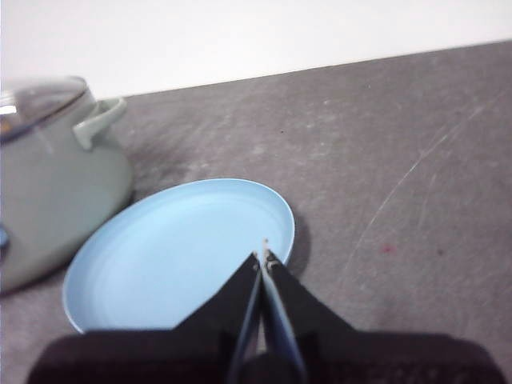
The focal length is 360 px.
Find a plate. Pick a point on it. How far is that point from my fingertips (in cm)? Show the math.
Where the fingertips would meet: pixel (262, 260), depth ≈ 13.4 cm
Plate: pixel (161, 258), depth ≈ 33.1 cm
Ahead = object depth − fingertip depth = 33.1 − 13.4 = 19.7 cm
Right of the fingertips ≈ -9.2 cm
Down from the fingertips ≈ 3.6 cm
Straight-line distance = √(ahead² + right² + down²) = √(19.7² + (-9.2)² + 3.6²) = 22.0 cm
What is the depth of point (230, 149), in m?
0.509
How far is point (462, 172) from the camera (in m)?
0.350
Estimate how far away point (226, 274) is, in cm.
29.6
